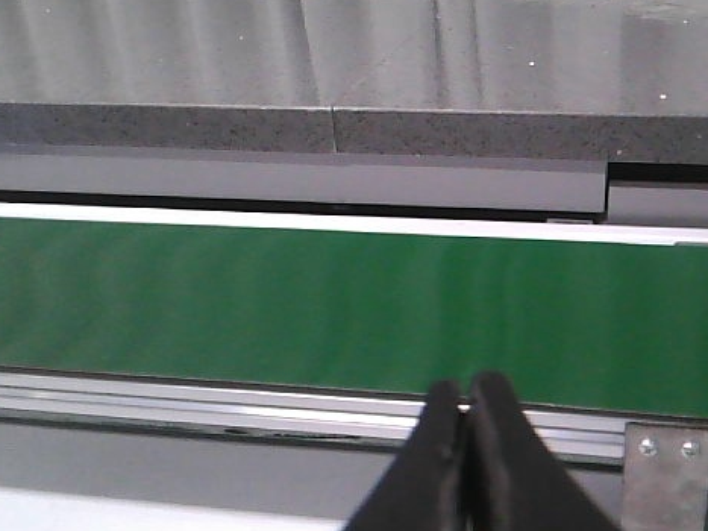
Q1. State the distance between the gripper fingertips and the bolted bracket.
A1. Approx. 20.8 cm.

